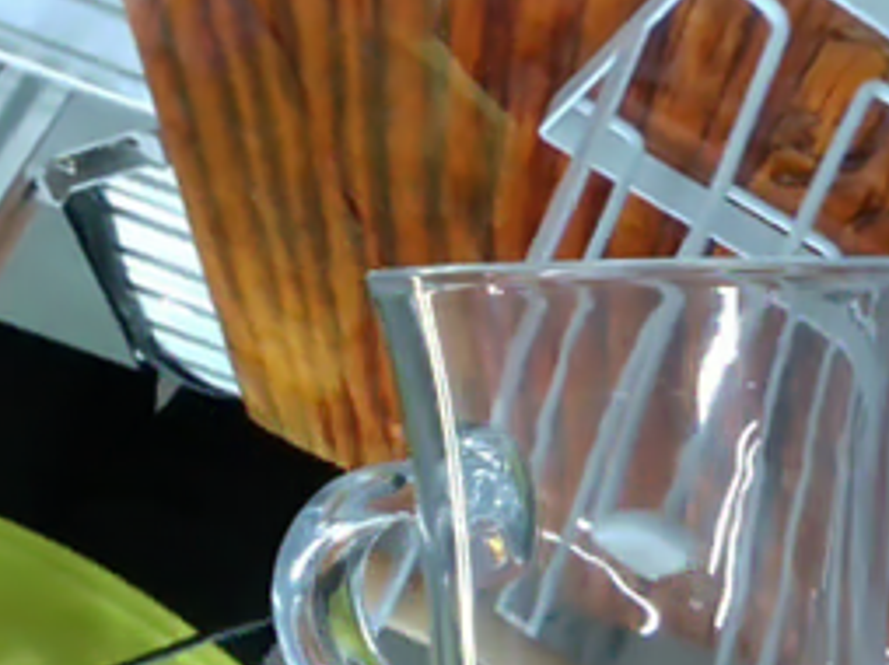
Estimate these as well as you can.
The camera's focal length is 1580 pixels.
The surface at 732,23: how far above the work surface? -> 0.0 in
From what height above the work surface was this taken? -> 10.6 in
